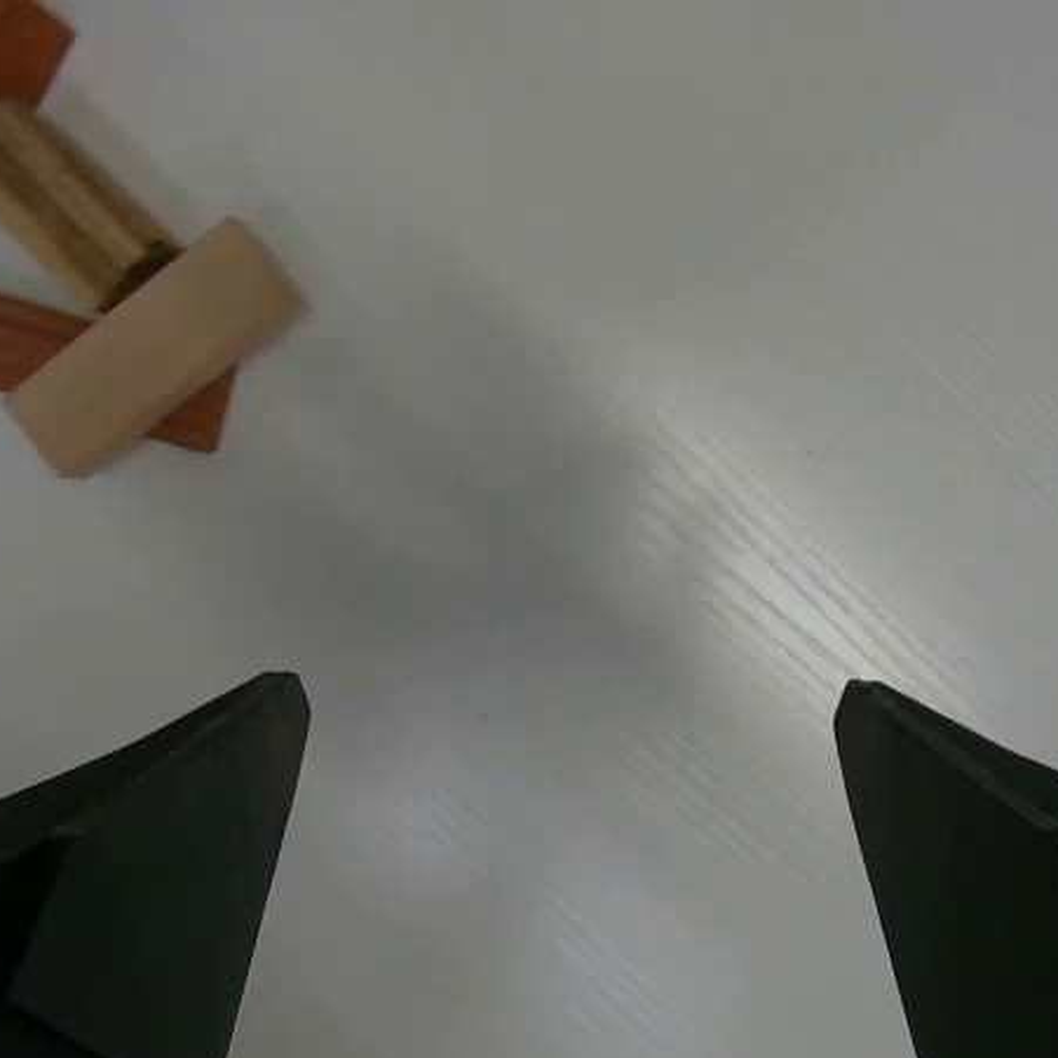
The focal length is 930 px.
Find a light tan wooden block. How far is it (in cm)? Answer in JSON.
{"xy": [221, 303], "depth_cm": 26.6}
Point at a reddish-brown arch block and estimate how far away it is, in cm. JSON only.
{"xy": [8, 48], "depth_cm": 26.7}
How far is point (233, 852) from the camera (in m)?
0.121
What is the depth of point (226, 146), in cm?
28.9
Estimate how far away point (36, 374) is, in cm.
26.8
